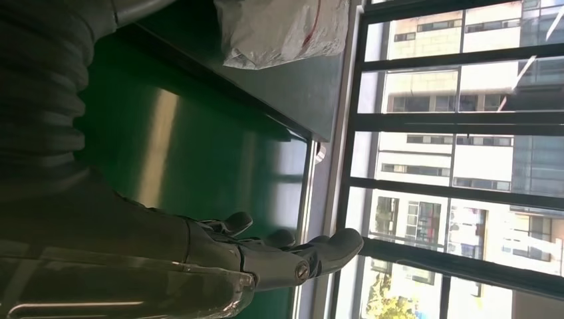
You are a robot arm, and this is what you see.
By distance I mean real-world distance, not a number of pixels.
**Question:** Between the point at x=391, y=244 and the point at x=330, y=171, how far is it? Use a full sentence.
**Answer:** The point at x=330, y=171 and the point at x=391, y=244 sit about 0.79 m from each other.

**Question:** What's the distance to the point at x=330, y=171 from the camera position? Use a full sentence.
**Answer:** The point at x=330, y=171 lies at roughly 2.39 m from the camera.

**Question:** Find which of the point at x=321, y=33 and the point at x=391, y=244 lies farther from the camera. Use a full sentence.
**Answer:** Ranking the point at x=321, y=33 and the point at x=391, y=244 by depth, the farther comes out as the point at x=391, y=244.

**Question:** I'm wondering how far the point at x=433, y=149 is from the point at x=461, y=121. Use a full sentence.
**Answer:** The 3D distance between the point at x=461, y=121 and the point at x=433, y=149 comes to 0.30 m.

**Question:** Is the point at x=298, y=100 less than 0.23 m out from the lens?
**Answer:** no

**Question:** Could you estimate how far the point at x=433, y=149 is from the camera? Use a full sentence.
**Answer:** In this image, the depth of the point at x=433, y=149 is roughly 2.41 m.

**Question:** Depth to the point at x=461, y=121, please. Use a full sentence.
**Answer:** In this image, the depth of the point at x=461, y=121 is roughly 2.31 m.

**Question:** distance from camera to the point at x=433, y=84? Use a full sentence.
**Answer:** Seen from the camera, the point at x=433, y=84 lies at a depth of 2.49 m.

